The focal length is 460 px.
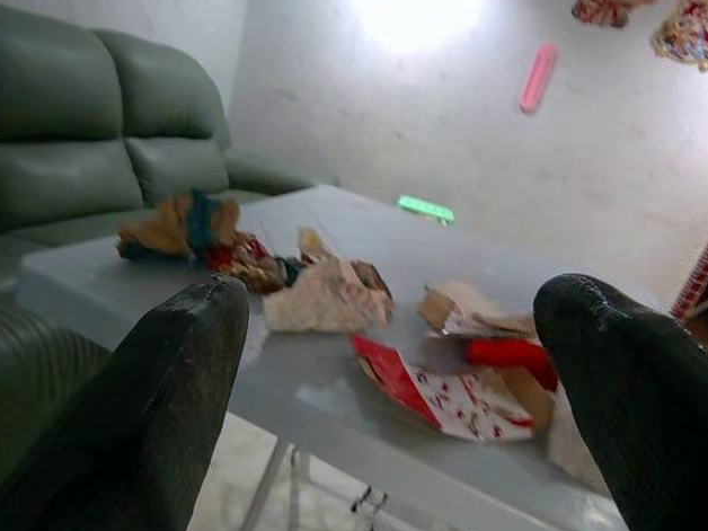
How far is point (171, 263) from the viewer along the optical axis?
525 millimetres

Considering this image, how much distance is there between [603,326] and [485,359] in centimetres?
40.2

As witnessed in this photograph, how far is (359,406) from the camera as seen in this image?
0.380 meters

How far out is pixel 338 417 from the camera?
14.23 inches

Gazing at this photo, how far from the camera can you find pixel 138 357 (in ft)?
0.214

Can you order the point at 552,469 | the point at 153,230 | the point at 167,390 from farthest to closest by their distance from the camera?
the point at 153,230, the point at 552,469, the point at 167,390

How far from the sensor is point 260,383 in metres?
0.374

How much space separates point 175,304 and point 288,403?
1.004 ft

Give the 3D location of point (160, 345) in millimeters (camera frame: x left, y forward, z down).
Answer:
(29, 68, 12)

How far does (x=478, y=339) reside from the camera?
46.9 cm

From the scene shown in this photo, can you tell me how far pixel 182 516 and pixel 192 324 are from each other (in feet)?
0.096

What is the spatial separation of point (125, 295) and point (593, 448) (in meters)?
0.446

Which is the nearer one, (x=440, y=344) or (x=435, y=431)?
(x=435, y=431)

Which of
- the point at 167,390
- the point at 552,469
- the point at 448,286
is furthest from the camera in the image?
the point at 448,286

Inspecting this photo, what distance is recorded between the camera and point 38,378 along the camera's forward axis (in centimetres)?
86.5

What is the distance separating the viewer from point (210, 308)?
82 mm

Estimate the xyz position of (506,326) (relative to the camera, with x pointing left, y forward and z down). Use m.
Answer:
(-0.166, 0.491, 0.066)

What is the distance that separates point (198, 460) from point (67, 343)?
101.2cm

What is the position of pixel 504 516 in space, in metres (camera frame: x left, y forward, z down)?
(-0.107, 0.320, 0.178)

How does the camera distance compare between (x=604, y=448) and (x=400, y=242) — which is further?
(x=400, y=242)

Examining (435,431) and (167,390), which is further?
(435,431)

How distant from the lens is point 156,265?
510 mm

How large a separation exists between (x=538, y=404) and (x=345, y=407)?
180 millimetres
